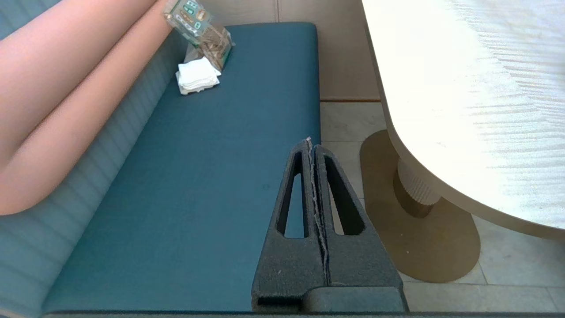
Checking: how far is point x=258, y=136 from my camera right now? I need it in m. 0.811 m
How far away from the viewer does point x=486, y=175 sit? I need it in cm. 30.1 cm
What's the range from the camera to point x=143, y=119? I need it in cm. 88.5 cm
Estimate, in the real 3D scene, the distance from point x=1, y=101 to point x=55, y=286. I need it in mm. 357 mm
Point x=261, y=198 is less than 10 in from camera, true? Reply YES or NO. NO
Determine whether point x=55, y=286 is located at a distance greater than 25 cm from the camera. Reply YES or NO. YES
